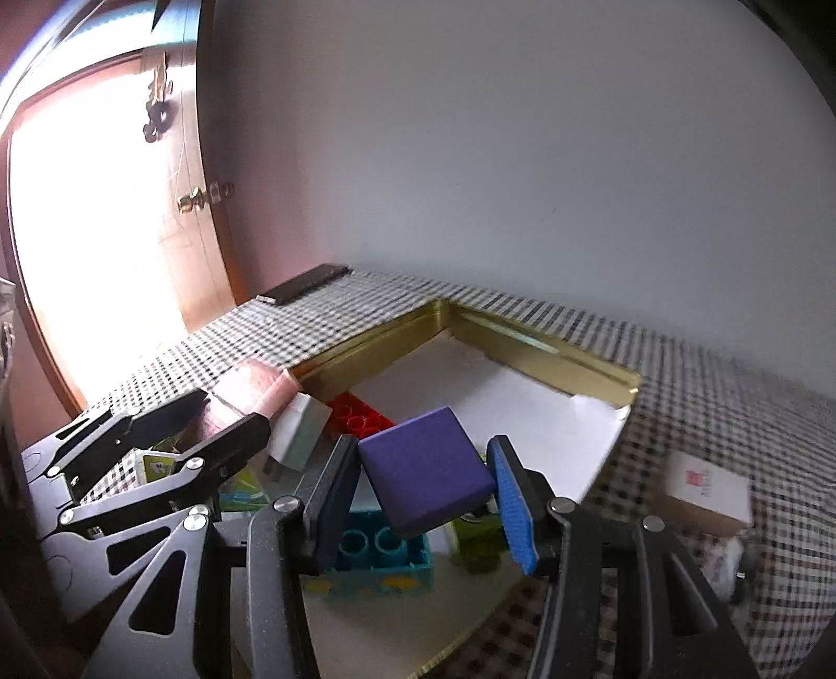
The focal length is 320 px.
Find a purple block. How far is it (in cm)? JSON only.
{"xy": [428, 475], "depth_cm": 10.1}
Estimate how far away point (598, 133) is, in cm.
25.2
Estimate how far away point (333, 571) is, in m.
0.103
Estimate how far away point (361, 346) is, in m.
0.252
